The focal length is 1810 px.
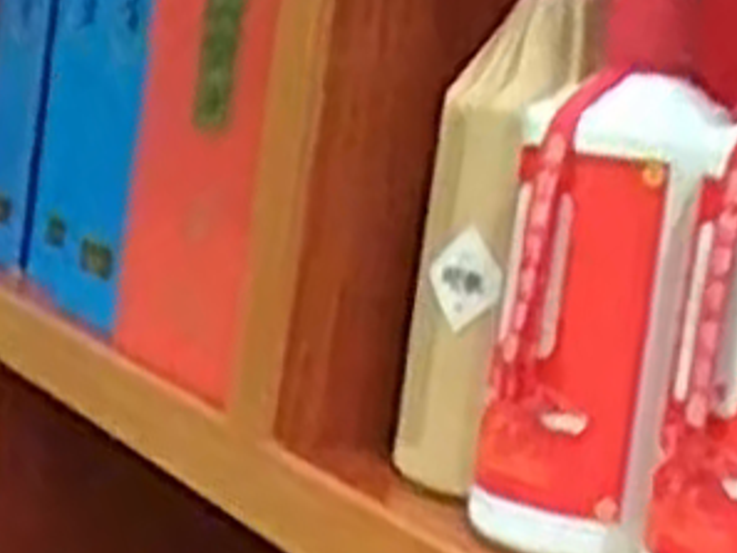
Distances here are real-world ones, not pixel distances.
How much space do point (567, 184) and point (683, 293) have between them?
5.2 centimetres

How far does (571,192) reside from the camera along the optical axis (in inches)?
22.46

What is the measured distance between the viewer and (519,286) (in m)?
0.58

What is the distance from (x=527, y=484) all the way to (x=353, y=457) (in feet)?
0.48

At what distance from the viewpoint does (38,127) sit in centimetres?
100.1

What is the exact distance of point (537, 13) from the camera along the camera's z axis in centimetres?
65.5

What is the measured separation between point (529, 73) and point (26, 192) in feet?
1.60

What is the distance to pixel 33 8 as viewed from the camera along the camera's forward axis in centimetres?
103.0

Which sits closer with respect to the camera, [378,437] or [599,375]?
[599,375]

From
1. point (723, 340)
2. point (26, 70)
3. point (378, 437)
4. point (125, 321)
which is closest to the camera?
point (723, 340)

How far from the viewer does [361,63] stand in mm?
691

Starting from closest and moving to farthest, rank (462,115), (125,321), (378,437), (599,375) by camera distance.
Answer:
(599,375) → (462,115) → (378,437) → (125,321)

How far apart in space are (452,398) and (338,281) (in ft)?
0.24

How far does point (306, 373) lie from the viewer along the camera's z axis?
0.71 metres

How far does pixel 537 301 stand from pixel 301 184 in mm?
161

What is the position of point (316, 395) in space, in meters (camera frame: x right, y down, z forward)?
(-0.020, 0.046, 0.710)

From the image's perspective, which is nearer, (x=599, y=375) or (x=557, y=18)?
(x=599, y=375)

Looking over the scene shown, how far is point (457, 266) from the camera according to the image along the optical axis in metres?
0.65

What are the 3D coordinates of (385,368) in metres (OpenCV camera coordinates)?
(0.007, 0.036, 0.722)

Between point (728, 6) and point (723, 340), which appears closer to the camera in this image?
point (723, 340)

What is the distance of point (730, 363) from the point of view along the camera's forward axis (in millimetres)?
523

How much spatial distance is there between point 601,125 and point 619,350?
71 mm

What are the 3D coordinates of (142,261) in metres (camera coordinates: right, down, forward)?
(-0.106, -0.007, 0.847)
